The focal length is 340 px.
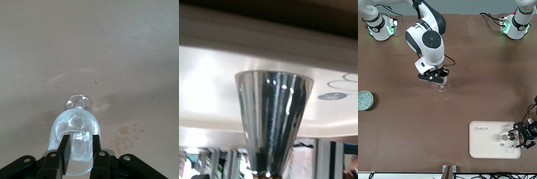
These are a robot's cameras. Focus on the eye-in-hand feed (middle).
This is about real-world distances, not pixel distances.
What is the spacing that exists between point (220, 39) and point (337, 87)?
0.357ft

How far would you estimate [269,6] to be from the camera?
9.9 cm

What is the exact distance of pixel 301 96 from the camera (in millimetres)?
170

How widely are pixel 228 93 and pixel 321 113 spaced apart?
95 mm

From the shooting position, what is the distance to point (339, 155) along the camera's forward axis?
529 mm

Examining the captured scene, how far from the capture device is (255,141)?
169 mm

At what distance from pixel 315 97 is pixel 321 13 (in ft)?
0.422

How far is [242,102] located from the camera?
0.177 metres

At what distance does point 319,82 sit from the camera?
0.178m

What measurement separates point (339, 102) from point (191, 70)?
0.108m

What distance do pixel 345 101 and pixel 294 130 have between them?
0.068 m

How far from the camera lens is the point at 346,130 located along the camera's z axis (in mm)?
352

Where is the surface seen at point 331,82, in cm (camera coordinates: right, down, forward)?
(3.3, -0.3, 17.6)

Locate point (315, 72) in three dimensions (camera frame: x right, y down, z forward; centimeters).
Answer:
(2.2, -0.8, 15.7)

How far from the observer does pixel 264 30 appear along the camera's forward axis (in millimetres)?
97

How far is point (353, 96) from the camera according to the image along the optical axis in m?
0.208

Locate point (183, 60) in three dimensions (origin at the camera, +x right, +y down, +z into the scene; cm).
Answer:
(-3.7, -1.3, 16.0)
